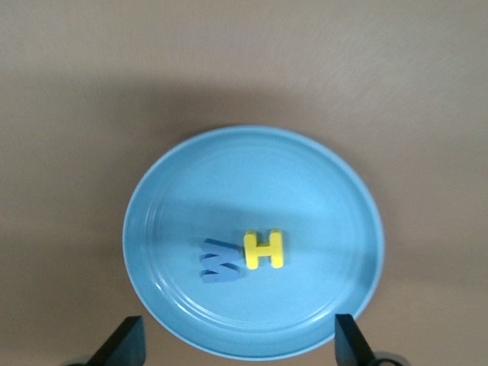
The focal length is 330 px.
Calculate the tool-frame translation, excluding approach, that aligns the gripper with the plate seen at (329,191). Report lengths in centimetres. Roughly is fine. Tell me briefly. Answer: Roughly 6cm right and 6cm up.
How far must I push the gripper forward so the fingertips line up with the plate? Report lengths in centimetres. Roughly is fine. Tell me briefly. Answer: Roughly 9cm.
